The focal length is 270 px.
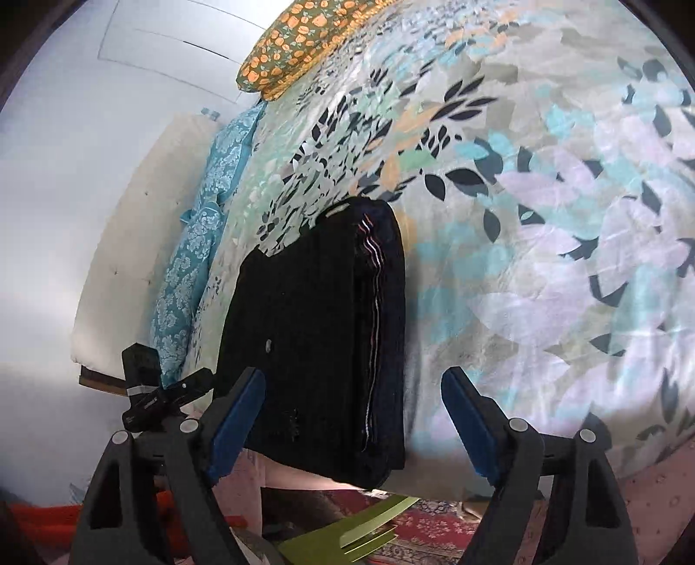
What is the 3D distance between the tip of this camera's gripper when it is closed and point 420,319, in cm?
6.3

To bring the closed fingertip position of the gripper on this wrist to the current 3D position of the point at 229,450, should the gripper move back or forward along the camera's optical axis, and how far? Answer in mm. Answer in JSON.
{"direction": "back", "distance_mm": 60}

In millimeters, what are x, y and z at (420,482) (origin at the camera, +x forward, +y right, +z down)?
(138, 44, 118)

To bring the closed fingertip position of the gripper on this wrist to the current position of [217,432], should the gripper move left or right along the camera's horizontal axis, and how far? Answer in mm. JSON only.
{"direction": "left", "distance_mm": 42}

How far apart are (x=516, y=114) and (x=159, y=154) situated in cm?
166.6

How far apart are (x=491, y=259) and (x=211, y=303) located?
736 millimetres

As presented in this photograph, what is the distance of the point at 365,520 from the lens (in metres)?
0.312

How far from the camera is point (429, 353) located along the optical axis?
0.508 feet

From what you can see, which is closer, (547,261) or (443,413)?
(547,261)

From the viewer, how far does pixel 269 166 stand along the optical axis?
0.631m

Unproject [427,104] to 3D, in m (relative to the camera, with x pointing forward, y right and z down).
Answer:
(0.233, 0.085, -0.217)

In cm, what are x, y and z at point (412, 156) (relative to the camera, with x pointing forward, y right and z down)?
(22.7, 5.8, -13.7)

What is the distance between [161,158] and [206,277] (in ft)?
3.124

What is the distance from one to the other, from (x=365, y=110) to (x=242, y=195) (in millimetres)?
568

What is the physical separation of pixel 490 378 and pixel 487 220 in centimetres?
9.7

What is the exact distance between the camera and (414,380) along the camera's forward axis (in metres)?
0.157

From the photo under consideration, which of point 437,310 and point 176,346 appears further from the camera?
point 176,346

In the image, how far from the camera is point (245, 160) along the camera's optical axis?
3.280 feet

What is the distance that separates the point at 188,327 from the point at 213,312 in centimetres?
28.3

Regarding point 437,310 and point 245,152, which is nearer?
point 437,310

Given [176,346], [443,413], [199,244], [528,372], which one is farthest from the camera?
[199,244]

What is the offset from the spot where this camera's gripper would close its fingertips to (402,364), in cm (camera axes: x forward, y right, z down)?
(2.7, 3.0, 0.3)

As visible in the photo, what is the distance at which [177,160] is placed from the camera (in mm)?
1126

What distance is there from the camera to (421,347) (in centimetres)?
16.1

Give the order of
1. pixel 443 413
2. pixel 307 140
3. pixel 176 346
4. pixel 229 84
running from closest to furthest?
pixel 443 413 < pixel 307 140 < pixel 176 346 < pixel 229 84

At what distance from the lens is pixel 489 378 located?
0.398ft

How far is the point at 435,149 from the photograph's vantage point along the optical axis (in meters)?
0.204
